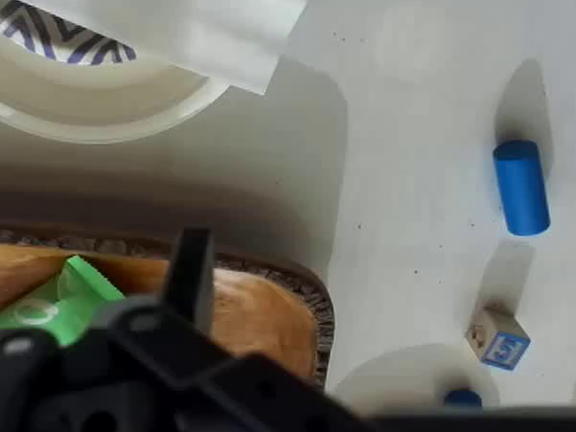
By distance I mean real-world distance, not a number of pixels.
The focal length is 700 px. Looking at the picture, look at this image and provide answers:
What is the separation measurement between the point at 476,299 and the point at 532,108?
0.488ft

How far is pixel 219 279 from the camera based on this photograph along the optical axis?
0.46 metres

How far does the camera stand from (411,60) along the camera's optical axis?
0.45m

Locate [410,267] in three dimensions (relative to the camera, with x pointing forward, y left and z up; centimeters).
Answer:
(51.7, -8.9, -3.7)

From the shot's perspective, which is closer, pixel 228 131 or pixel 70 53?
pixel 70 53

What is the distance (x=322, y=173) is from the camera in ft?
1.57

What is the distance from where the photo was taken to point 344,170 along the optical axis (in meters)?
0.48

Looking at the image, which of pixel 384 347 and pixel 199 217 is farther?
pixel 384 347

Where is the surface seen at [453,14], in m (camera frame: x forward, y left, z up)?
(0.442, -0.104, 0.127)

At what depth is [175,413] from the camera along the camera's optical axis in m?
0.10

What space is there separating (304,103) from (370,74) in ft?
0.15

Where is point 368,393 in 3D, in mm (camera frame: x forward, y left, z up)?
(561, -63, -139)

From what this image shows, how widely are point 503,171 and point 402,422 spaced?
1.316 feet

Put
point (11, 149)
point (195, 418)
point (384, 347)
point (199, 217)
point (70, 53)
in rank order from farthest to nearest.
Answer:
1. point (384, 347)
2. point (199, 217)
3. point (11, 149)
4. point (70, 53)
5. point (195, 418)

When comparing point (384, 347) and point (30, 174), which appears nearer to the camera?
point (30, 174)

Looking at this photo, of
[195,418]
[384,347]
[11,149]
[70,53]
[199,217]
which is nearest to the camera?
[195,418]

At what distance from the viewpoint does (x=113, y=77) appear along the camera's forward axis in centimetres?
43.0

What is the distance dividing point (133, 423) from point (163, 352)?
1.7cm

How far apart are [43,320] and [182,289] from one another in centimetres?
36.3

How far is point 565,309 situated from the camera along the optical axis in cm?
54.8

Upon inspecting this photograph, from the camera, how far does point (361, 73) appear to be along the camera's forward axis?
0.45 meters

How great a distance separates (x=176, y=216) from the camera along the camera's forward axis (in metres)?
0.48
